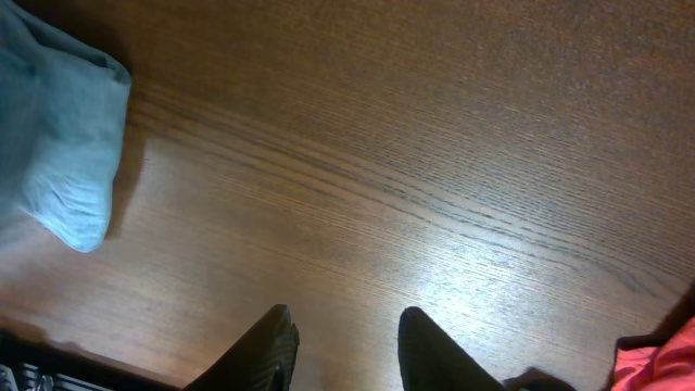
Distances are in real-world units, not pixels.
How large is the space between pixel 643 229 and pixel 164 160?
0.346 meters

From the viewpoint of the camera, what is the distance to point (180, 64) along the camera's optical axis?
23.3 centimetres

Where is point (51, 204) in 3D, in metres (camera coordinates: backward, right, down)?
(-0.272, -0.228, 0.008)

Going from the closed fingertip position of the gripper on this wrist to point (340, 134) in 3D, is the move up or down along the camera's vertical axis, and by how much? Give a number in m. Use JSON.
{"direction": "up", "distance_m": 0.076}

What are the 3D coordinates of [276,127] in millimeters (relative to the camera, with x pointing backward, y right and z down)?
(-243, -47, -46)

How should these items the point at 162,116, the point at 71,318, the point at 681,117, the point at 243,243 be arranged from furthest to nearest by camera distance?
the point at 71,318, the point at 243,243, the point at 162,116, the point at 681,117

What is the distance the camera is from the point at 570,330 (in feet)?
0.935

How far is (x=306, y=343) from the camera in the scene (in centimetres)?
33.9

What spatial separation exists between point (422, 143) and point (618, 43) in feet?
0.385

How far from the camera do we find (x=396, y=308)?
30.1cm

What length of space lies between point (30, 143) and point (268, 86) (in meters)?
0.169

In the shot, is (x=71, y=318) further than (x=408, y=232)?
Yes

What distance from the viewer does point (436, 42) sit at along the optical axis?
0.204 m

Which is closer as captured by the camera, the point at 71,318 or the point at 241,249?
the point at 241,249

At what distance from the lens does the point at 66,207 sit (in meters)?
0.270

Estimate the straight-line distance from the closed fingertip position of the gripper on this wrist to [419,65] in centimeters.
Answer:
16.8

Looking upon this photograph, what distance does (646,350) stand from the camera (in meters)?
0.273

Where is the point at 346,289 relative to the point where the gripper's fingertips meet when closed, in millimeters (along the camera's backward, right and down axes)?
(-205, 2, 46)

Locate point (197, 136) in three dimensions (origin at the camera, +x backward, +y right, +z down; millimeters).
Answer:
(-255, -107, -42)

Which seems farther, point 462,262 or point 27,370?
point 27,370

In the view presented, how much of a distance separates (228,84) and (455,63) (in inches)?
5.73

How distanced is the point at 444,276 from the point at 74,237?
0.999ft

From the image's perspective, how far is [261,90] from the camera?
0.233 metres

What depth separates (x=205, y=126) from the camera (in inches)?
9.85

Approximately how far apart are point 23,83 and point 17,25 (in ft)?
0.112

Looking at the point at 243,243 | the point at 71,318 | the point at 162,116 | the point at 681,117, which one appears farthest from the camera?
the point at 71,318

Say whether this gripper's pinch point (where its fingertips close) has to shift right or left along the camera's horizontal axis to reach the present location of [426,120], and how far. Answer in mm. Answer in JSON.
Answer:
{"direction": "right", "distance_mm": 53}
